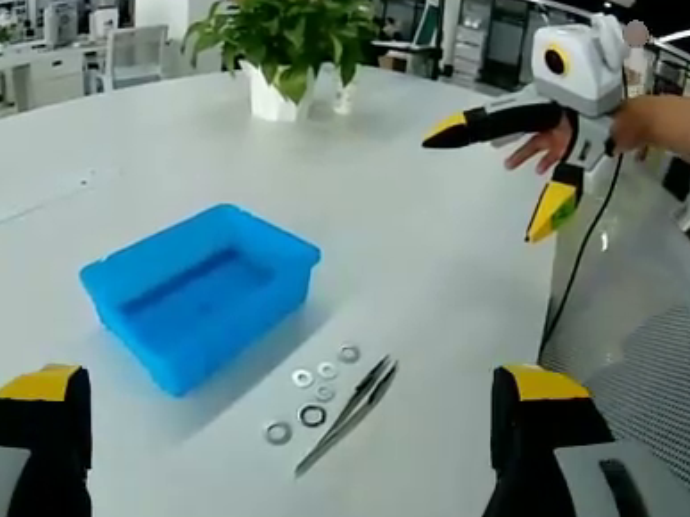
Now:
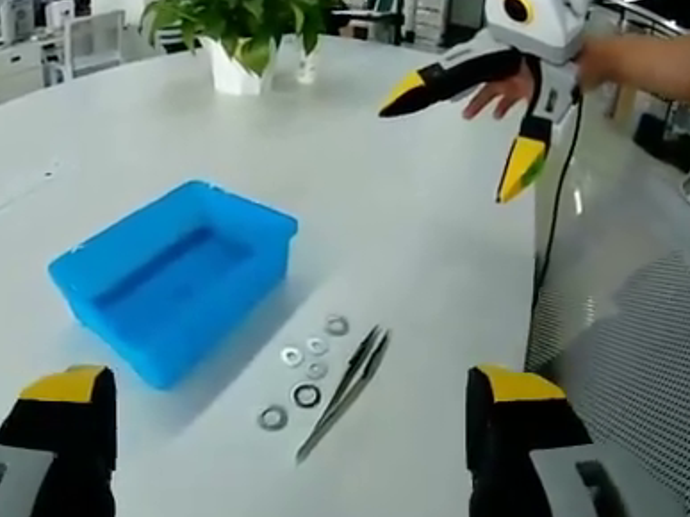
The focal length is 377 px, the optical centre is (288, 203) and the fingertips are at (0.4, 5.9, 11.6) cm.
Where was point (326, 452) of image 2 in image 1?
[326, 468]
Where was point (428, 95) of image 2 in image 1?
[468, 134]
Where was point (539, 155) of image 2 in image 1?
[569, 199]
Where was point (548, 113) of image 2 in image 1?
[581, 161]
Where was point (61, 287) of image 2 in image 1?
[90, 293]
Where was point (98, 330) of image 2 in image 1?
[122, 336]
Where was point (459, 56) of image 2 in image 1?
[502, 103]
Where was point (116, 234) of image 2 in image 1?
[147, 247]
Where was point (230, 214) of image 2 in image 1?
[257, 239]
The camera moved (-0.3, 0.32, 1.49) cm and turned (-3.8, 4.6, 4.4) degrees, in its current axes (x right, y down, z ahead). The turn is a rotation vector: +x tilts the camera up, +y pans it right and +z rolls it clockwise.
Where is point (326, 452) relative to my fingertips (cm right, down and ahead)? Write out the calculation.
Match in image 1: (326, 468)
Lens distortion: too large to triangulate
Estimated depth ≈ 18.8 cm
Right of the camera ≈ 2.2 cm
Down from the camera ≈ 14.8 cm
Offset = (right, down, depth) - fingertips = (2.2, 14.8, 18.8) - (0.4, 5.9, 11.6) = (1.8, 8.9, 7.2) cm
Between the fingers? no
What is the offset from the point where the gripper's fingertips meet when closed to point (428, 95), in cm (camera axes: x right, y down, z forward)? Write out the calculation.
Match in image 1: (468, 134)
Lens distortion: too large to triangulate
Estimated depth ≈ 26.2 cm
Right of the camera ≈ 10.5 cm
Down from the camera ≈ -8.1 cm
Offset = (right, down, depth) - fingertips = (10.5, -8.1, 26.2) - (0.4, 5.9, 11.6) = (10.1, -14.0, 14.6) cm
Between the fingers? no
